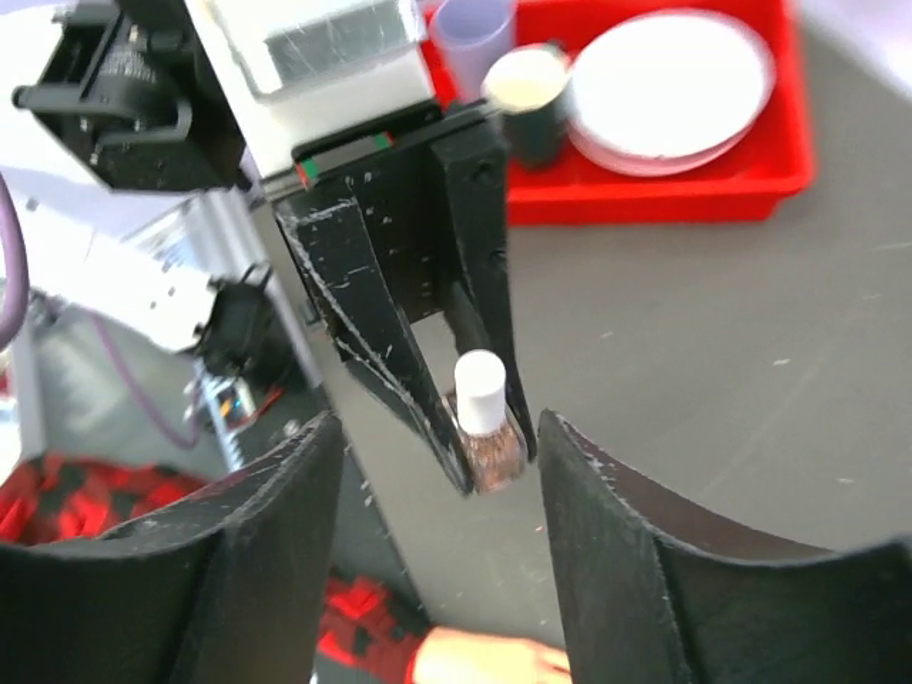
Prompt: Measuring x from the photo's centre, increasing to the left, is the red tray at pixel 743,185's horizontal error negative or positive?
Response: negative

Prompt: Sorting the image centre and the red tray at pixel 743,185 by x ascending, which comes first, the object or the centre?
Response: the centre

